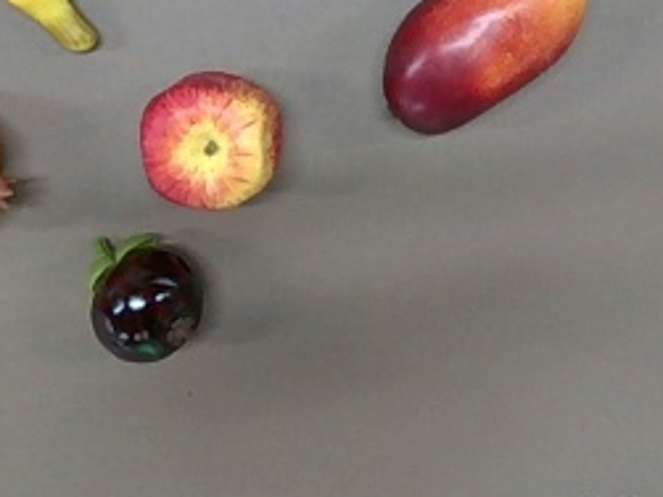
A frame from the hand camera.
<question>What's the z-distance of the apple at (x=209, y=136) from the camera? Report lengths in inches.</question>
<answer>19.5 in</answer>
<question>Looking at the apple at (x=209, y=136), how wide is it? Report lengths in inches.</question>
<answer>2.7 in</answer>
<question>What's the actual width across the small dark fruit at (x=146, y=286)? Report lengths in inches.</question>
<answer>2.2 in</answer>
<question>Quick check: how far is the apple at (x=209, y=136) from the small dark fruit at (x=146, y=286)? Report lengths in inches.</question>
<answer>3.6 in</answer>
